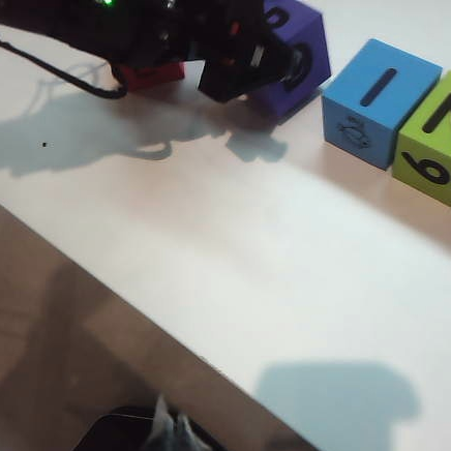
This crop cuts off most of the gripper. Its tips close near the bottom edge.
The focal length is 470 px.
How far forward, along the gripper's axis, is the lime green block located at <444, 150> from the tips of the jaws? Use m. Around 0.189 m.
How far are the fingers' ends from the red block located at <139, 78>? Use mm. Around 346 mm.
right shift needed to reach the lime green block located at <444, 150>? Yes.
